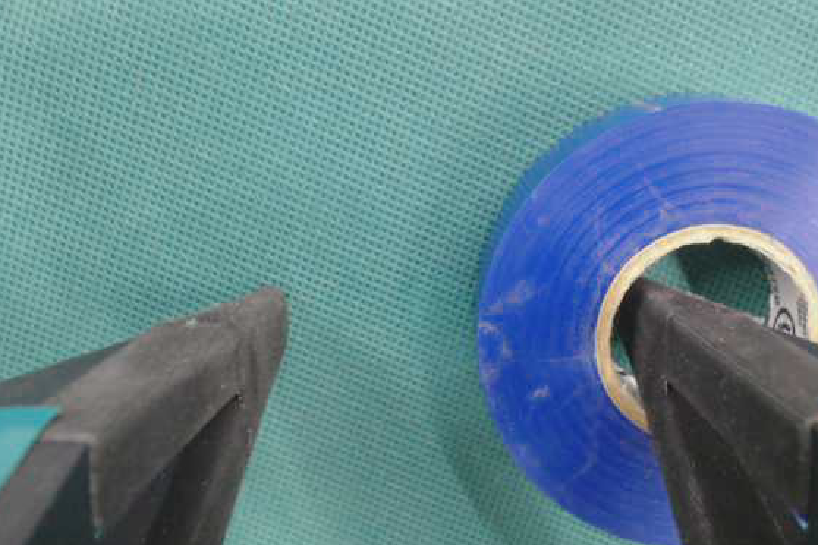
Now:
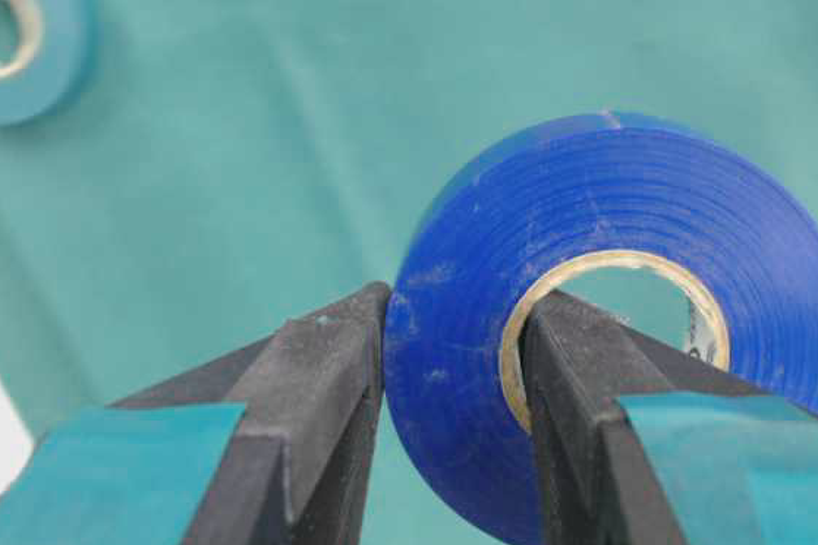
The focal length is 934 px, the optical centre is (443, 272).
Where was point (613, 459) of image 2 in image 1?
on the gripper
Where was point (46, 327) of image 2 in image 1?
out of view
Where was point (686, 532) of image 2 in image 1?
on the gripper
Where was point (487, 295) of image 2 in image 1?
moved
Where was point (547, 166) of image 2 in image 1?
moved
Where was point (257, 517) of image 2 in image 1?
on the gripper
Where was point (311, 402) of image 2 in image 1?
on the gripper
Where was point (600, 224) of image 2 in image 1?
moved
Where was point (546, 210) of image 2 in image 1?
moved
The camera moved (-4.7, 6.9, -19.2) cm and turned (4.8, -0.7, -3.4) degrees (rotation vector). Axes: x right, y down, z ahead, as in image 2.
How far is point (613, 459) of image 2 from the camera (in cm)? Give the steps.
Same point in image 1: it moves with the camera, so can't triangulate
Depth by eye ≈ 8.6 cm
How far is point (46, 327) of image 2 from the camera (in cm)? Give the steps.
Same point in image 1: out of view, so can't triangulate
Depth by eye ≈ 37.6 cm
